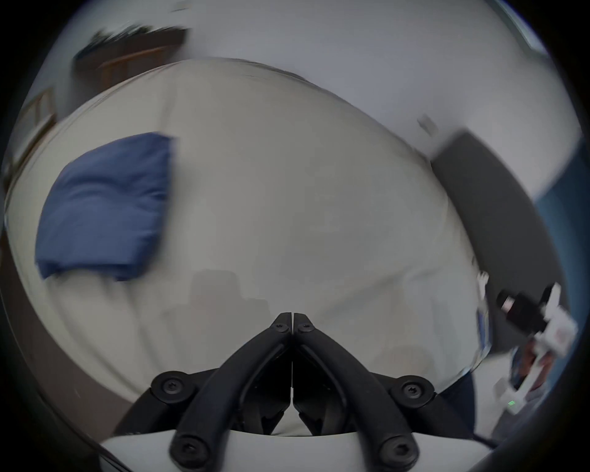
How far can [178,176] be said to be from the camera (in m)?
0.22

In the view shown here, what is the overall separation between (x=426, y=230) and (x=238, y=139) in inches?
21.39

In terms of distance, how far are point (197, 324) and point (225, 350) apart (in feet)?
0.13

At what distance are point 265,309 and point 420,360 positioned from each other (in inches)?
12.05

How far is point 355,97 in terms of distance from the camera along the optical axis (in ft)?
3.08

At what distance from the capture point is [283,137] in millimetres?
366

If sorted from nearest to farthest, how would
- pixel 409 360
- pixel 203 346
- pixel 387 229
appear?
pixel 203 346, pixel 409 360, pixel 387 229

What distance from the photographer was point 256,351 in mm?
65

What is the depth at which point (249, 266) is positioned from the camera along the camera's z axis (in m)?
0.20

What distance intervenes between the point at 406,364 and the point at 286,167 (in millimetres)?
415

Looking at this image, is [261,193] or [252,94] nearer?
[261,193]

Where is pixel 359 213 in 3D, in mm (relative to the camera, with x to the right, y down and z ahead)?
(127, -45, 327)

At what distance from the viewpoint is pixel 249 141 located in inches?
12.26

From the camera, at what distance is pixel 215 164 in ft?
0.83

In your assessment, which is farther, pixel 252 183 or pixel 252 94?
pixel 252 94

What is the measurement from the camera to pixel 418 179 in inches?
25.42

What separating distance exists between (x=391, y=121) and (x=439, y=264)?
119.5cm

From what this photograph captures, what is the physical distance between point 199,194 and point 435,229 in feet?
2.13

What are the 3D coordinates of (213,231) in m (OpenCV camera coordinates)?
(-0.100, -0.006, 0.203)

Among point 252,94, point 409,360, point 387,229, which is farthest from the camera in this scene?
point 252,94

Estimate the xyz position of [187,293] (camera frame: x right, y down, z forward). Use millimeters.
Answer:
(-115, 61, 159)

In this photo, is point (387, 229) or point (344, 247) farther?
point (387, 229)

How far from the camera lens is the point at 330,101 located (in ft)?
2.48
